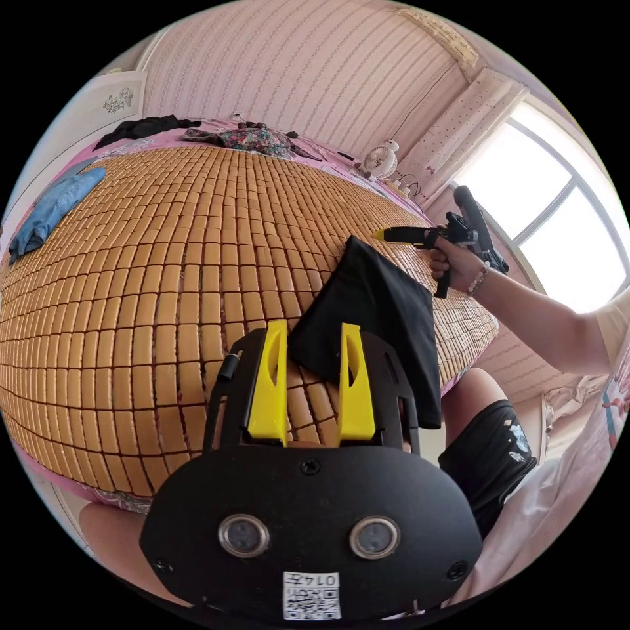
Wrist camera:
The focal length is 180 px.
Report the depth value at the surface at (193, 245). 20 centimetres
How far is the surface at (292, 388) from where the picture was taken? 18 centimetres
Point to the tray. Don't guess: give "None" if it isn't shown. None
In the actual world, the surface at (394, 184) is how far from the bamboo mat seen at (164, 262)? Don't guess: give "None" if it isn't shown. 157 centimetres
